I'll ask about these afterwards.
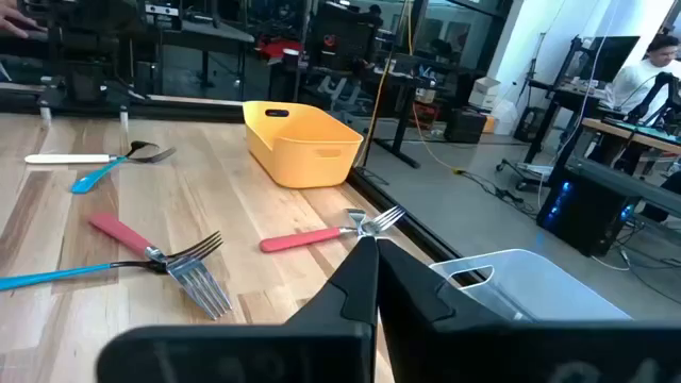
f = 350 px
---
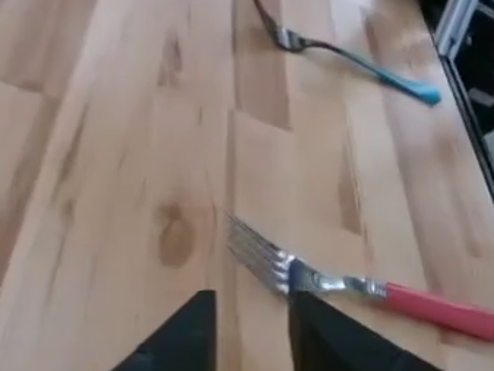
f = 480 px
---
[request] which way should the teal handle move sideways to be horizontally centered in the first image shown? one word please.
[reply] right
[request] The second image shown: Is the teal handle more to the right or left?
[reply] right
